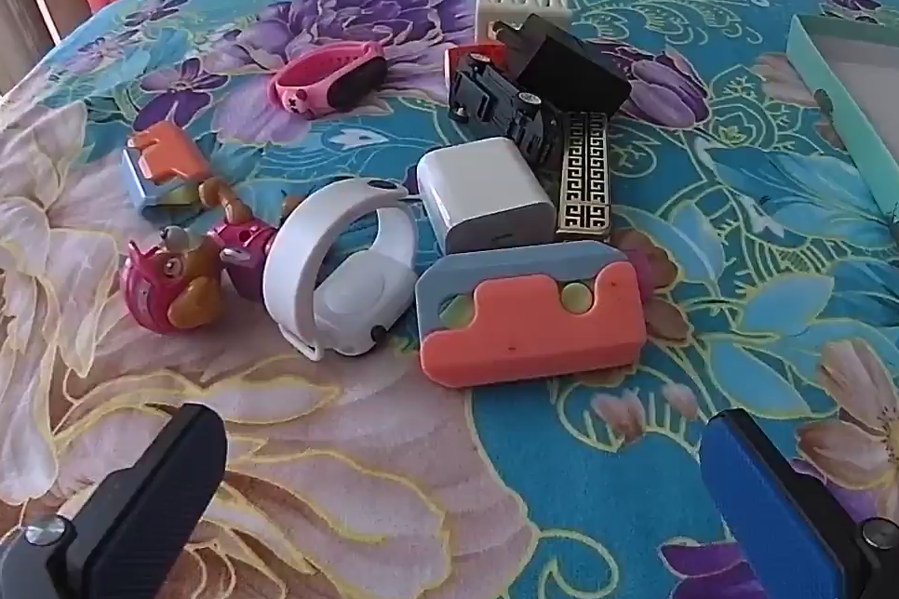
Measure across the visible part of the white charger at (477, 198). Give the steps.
Real size ~ 4.4 cm
Edge pixels: (424, 210), (542, 185)
Apparent size = sqrt((542 - 424)**2 + (210 - 185)**2) = 121 px
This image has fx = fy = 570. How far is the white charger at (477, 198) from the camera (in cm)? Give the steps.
Distance = focal length * real size / apparent size = 570 * 4.4 / 121 = 20.7 cm
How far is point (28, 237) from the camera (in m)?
0.246
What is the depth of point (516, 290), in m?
0.174
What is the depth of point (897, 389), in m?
0.155
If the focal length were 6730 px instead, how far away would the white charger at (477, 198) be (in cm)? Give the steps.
Distance = focal length * real size / apparent size = 6730 * 4.4 / 121 = 244.7 cm
